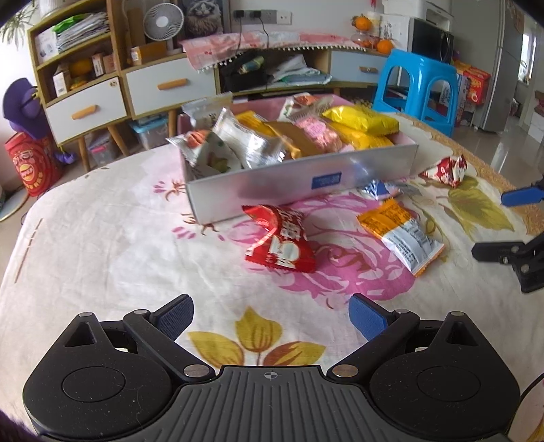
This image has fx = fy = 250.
<question>Can you tell how far the spot at <225, 397> is from the camera? No need to be exact.</question>
<answer>0.05 m.</answer>
<question>Can you tell me which is farther away, the spot at <477, 272> or the spot at <187, 88>?</question>
<answer>The spot at <187, 88>.</answer>
<question>The spot at <105, 308> — depth? No need to be exact.</question>
<answer>0.16 m.</answer>
<question>Give me the range from the camera to the spot at <375, 83>. No need to be exact.</question>
<answer>1.12 m.</answer>
